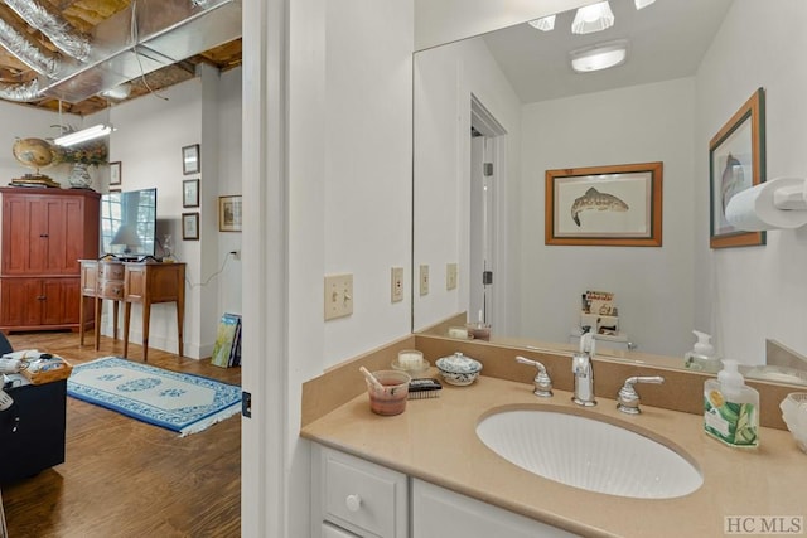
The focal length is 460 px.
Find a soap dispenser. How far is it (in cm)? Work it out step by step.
Location: (731, 408)
Edges: (723, 360), (740, 446)
Span in the image = √((740 - 723)² + (446 - 360)²) = 88 px
Actual span ≈ 16.4 cm
Distance from the camera = focal length · actual span / span in the image = 460 · 16.4 / 88 = 85.7 cm
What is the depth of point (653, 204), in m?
1.13
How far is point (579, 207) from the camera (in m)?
1.22
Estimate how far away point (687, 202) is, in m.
1.09
